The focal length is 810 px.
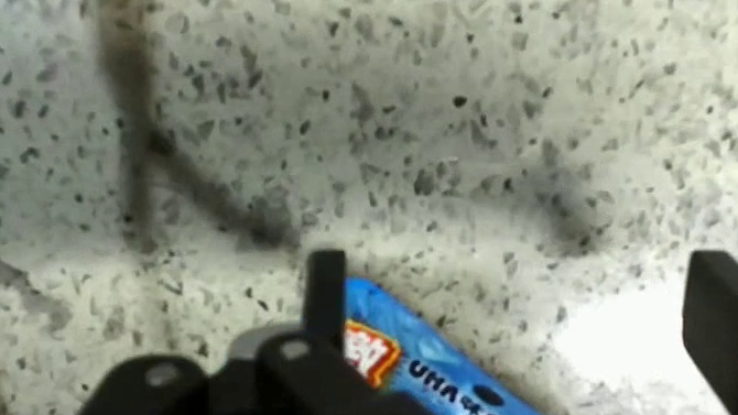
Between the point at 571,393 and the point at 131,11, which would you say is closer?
the point at 131,11

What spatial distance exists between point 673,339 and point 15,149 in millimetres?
160

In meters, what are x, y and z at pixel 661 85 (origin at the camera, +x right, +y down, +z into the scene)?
(0.068, -0.028, 0.187)

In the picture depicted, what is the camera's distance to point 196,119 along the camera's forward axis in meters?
0.180

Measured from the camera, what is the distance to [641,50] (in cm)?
18.5

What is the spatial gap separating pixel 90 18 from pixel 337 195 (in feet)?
0.215

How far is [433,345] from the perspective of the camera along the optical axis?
18.4 centimetres

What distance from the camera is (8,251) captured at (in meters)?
0.181

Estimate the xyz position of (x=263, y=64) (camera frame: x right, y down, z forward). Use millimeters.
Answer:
(-23, -32, 179)

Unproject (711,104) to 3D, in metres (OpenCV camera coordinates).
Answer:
(0.080, -0.024, 0.189)

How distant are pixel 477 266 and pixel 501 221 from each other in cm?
1.2

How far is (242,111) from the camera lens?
180mm

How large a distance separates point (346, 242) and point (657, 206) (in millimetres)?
75

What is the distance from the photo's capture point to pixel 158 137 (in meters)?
0.180

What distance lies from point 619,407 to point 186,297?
0.359ft

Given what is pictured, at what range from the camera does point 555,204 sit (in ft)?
0.623

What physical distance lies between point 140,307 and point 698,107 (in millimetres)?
138

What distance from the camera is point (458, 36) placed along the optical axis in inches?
7.14

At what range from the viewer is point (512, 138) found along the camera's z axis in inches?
7.34
